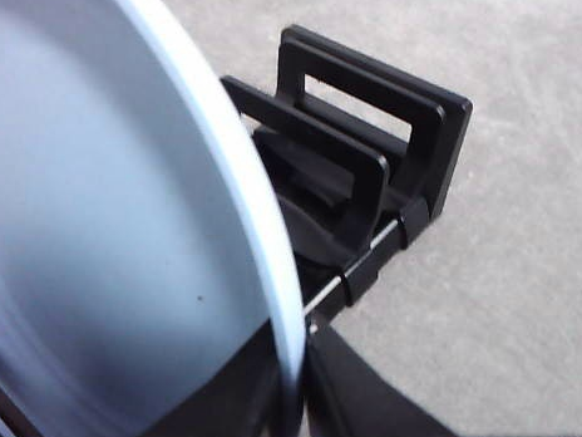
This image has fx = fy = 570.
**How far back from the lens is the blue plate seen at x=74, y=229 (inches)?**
About 6.2 inches from the camera.

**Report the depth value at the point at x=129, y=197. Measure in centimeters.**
Approximately 14.1 centimeters.

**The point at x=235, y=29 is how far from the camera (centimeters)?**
Close to 48.3 centimeters.

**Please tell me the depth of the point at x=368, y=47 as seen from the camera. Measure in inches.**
Depth: 18.4 inches.

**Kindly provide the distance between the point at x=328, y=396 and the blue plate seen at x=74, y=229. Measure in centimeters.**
It's about 9.5 centimeters.

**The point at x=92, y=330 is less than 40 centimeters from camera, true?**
Yes.

